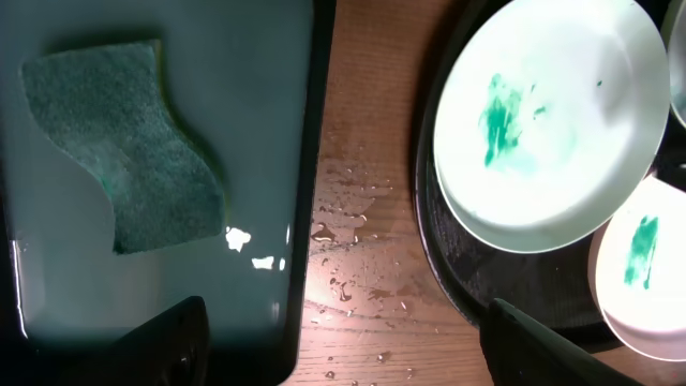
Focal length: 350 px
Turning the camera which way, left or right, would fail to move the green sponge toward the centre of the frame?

right

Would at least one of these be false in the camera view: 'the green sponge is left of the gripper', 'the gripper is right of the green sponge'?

no

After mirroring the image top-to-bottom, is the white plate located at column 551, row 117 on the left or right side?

right

